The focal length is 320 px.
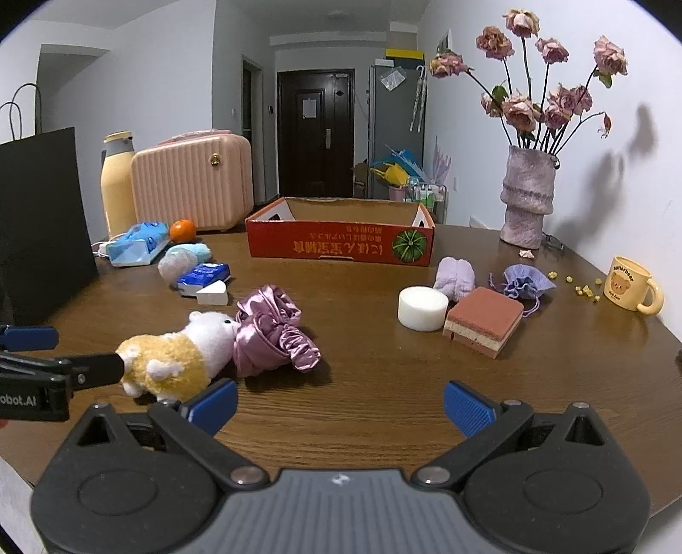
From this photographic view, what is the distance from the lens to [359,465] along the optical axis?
0.210 metres

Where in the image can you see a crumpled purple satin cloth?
(273,333)

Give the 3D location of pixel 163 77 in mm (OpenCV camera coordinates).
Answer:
(-1699, -2190, 2055)

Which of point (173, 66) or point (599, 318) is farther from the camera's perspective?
point (173, 66)

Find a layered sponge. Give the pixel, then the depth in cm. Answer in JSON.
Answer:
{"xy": [484, 320], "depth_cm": 32.4}

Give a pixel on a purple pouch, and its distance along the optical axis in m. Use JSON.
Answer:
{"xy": [524, 281], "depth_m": 0.388}

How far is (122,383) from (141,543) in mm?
275

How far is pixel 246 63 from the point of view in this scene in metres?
2.816

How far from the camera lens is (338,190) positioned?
480.7 centimetres

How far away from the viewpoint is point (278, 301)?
0.323 m

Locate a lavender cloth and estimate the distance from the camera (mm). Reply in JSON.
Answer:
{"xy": [455, 275], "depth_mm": 400}

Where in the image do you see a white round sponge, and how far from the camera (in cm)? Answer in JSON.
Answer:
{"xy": [423, 308], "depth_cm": 34.9}

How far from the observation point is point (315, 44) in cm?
349.1

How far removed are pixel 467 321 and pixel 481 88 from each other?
1597 millimetres

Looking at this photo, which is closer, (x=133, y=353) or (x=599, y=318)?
(x=133, y=353)

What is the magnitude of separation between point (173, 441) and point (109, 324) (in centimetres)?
41.2

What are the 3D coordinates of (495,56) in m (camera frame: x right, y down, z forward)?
(0.298, -0.488, 0.413)

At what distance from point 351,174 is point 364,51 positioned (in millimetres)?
2052

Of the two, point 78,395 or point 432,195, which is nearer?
point 78,395

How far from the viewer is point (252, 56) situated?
2875 mm

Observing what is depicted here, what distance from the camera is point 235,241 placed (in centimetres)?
64.6

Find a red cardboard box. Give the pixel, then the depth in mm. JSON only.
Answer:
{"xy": [341, 245], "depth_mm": 527}

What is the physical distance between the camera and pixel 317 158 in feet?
14.868
